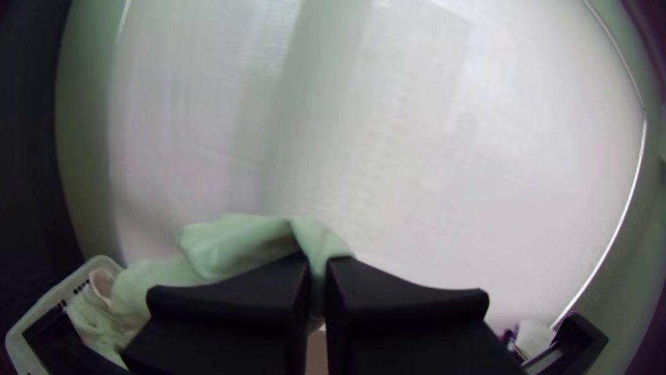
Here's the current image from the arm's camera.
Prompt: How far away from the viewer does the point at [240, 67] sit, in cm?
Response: It's about 41.4 centimetres away.

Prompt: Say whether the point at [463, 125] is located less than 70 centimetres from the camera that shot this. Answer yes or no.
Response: yes

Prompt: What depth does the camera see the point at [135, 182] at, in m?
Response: Maybe 0.554 metres.

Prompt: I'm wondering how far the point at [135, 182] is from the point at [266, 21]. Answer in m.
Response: Close to 0.558 metres.

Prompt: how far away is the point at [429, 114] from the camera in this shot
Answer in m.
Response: I'd estimate 0.411 metres.

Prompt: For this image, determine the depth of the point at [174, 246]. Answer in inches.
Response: Close to 24.6 inches.

